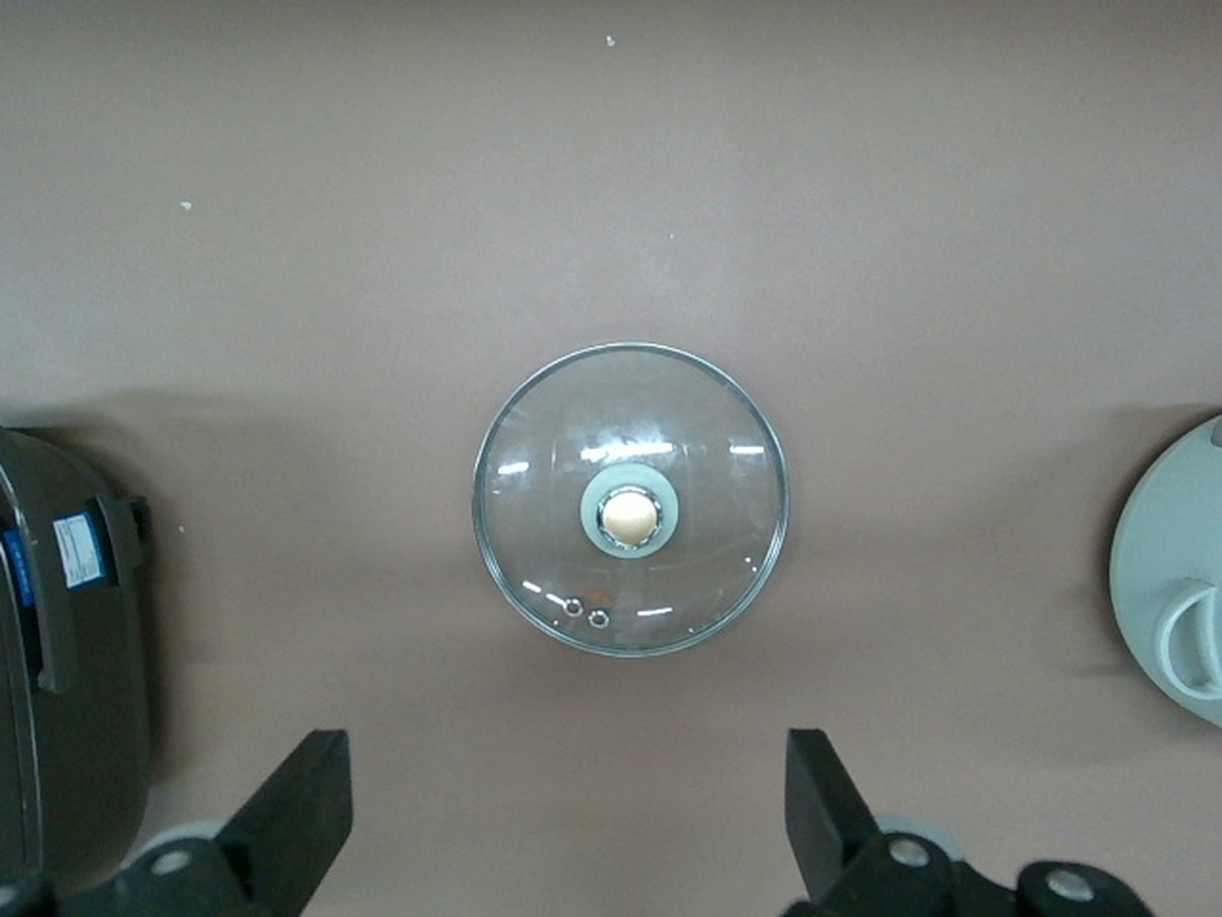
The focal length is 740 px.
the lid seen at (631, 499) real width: 24.0 centimetres
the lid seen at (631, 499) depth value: 54.6 centimetres
